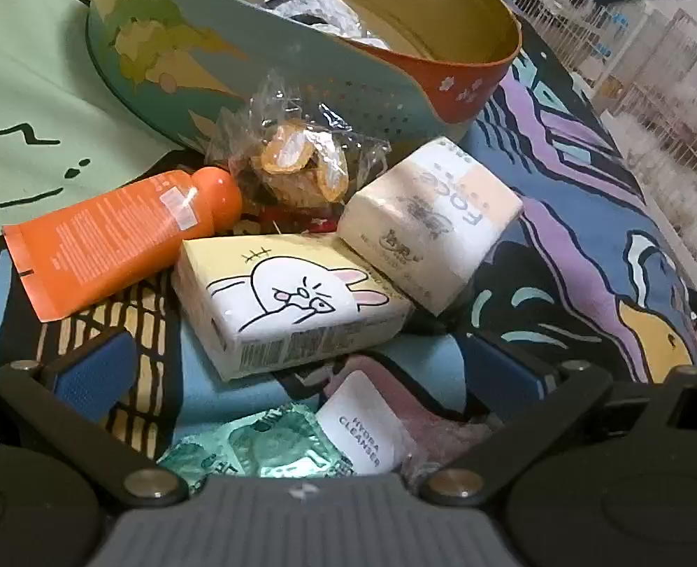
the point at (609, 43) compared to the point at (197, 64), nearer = the point at (197, 64)
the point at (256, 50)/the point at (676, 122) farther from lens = the point at (676, 122)
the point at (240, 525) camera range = 0.056m
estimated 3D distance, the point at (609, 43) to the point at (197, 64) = 1.871m
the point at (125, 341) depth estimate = 0.126m
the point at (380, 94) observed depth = 0.213m
